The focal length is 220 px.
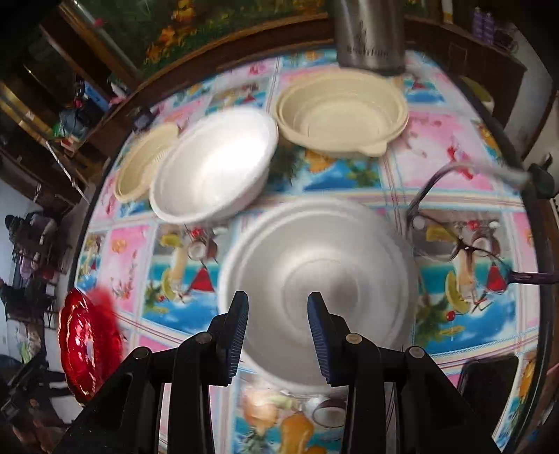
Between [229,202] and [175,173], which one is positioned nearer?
[229,202]

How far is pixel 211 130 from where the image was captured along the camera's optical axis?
22.6cm

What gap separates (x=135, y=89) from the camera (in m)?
0.896

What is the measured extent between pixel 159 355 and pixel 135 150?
361 millimetres

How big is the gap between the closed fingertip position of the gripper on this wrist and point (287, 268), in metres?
0.046

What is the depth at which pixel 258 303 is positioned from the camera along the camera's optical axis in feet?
0.520

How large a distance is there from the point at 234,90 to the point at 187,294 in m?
0.366

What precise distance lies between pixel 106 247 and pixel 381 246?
0.412 meters

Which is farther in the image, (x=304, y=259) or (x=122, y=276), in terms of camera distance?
(x=122, y=276)

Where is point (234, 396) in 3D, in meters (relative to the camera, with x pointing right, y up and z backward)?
(-0.037, -0.141, -0.155)

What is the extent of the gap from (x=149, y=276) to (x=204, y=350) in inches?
8.33

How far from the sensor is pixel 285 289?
171 mm

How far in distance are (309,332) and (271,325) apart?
30 mm

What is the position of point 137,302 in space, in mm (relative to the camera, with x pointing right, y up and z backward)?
(-179, -79, -228)

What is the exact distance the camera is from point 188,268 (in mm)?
217

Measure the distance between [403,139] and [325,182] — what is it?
0.111 meters

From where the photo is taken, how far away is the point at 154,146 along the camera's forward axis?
1.000ft

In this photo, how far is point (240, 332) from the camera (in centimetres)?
9.4

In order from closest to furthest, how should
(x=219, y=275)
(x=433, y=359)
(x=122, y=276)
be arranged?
(x=433, y=359)
(x=219, y=275)
(x=122, y=276)

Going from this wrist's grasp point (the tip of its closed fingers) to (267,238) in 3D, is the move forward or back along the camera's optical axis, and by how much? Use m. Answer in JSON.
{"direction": "forward", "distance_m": 0.028}

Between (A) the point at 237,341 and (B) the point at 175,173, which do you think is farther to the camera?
(B) the point at 175,173

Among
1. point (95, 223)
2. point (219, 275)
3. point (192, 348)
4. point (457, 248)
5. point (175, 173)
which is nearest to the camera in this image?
point (192, 348)

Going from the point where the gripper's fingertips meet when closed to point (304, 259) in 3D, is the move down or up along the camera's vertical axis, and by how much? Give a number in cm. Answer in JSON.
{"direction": "up", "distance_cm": 2.2}

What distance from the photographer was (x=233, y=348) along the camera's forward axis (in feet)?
0.256

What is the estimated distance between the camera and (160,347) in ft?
0.640

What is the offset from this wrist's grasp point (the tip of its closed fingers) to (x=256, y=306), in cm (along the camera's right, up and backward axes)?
(-1.6, -1.3, -2.8)

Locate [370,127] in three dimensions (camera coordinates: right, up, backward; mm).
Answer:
(110, 133, -209)
